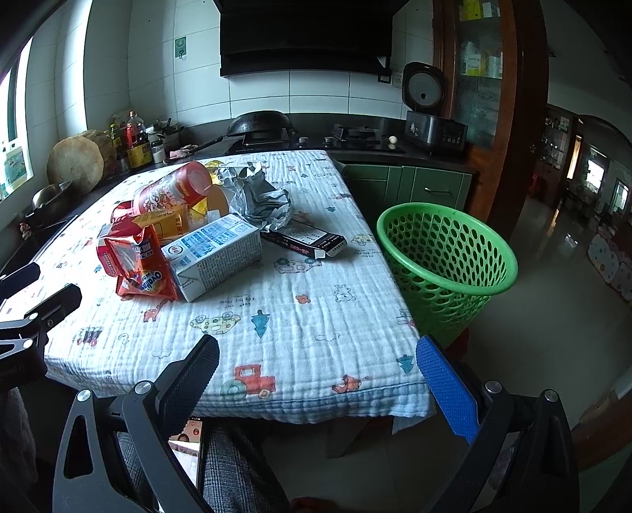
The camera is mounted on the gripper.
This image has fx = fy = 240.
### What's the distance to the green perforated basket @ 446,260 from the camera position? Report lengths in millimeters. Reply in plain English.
Relative to the camera, the green perforated basket @ 446,260 sits at a depth of 504 mm.

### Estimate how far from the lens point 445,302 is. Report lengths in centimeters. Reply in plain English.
The z-distance from the camera to point 445,302 is 31.7 cm.

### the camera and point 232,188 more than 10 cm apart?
Yep

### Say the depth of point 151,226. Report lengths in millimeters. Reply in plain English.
In camera coordinates, point 151,226 has a depth of 194 mm.

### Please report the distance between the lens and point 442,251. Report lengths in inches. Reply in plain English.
From the viewpoint of this photo, point 442,251 is 19.8 in away.

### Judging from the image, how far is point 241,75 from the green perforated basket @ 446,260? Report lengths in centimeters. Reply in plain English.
The green perforated basket @ 446,260 lies at a distance from point 241,75 of about 129.5 cm.

